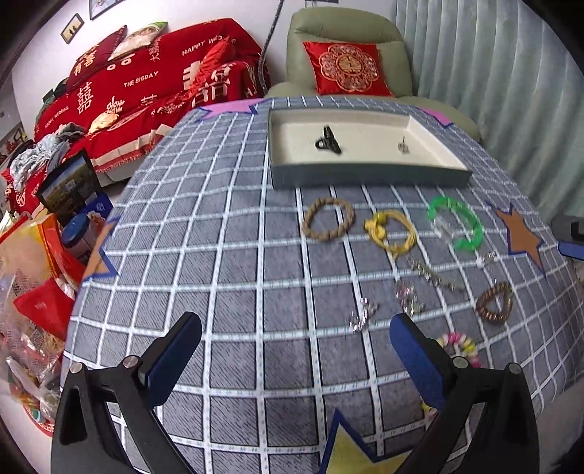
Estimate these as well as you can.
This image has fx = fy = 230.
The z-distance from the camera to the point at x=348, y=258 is 19.5 cm.
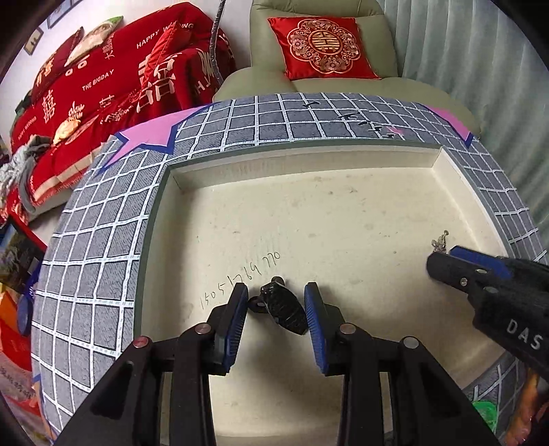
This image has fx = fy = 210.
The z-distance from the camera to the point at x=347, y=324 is 7.9 cm.
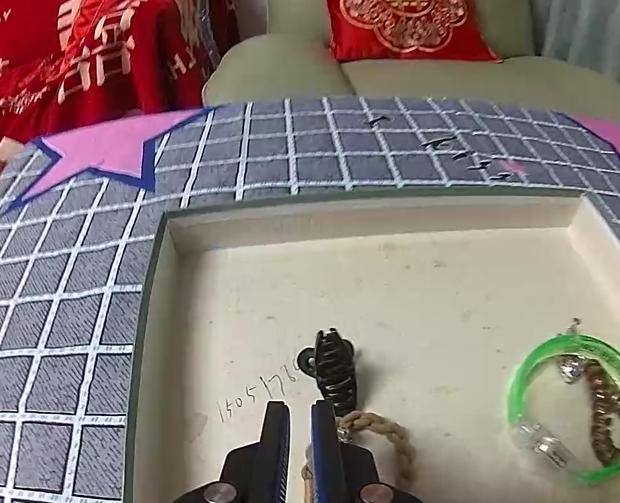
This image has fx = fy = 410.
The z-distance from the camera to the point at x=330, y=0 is 85.8 cm.
